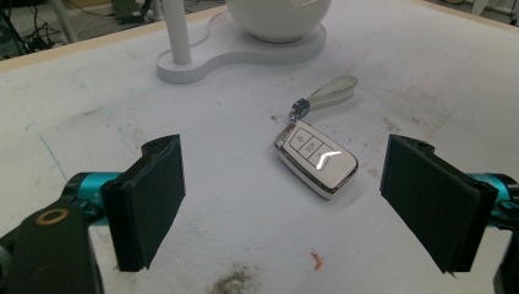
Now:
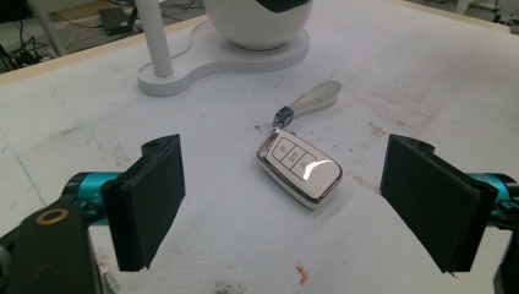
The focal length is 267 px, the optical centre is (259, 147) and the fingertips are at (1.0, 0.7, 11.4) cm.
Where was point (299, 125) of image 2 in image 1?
[315, 117]
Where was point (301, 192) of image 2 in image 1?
[317, 182]
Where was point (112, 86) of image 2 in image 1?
[130, 71]
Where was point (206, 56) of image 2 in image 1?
[223, 46]
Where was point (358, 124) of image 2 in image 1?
[373, 119]
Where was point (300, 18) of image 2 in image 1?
[318, 14]
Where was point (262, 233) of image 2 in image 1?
[278, 219]
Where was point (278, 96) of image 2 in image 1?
[294, 88]
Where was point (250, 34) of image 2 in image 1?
[268, 27]
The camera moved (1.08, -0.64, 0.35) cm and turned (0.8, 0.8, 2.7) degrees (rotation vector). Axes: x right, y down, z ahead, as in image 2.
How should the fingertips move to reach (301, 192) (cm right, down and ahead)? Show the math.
In image 1: (317, 182)
Lens distortion: small
Without the rotation = (317, 182) rotated by (-0.8, -0.8, -2.7) degrees = (315, 183)
Disparity in x = 315 - 301 = 14 px
Pixels from centre = 315 - 259 = 56 px
Depth = (focal length × move right - pixels from centre × move ahead) / disparity = (267 × 1.08 - 56 × 0.35) / 14 = (288.36 - 19.6) / 14 = 268.76 / 14 = 19.2 cm
Right of the camera = (x - centre x) × depth / focal length = (301 - 259) × 19.2 / 267 = 3.0 cm
Down from the camera = (y - centre y) × depth / focal length = (192 - 147) × 19.2 / 267 = 3.2 cm
From the fingertips = (right, down, depth) - fingertips = (3.0, 3.2, 19.2) - (1.0, 0.7, 11.4) = (2.0, 2.5, 7.8) cm
If I closed now, would that point be between the fingertips? no
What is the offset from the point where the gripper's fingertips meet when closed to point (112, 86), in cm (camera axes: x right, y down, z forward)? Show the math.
In image 1: (130, 71)
Lens distortion: small, but there's too little parallax to triangulate reliably
Depth ≈ 30.0 cm
Right of the camera ≈ -16.8 cm
Down from the camera ≈ -6.9 cm
From the fingertips = (right, down, depth) - fingertips = (-16.8, -6.9, 30.0) - (1.0, 0.7, 11.4) = (-17.8, -7.6, 18.6) cm
If I closed now, would that point be between the fingertips? no
